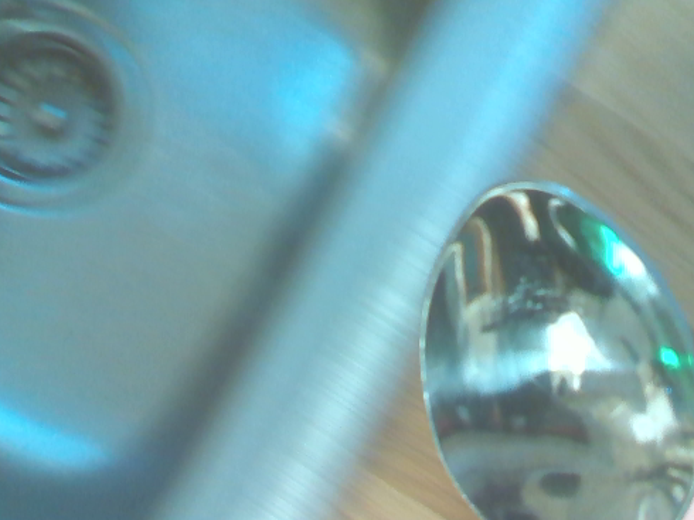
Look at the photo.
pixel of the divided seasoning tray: Not in frame.
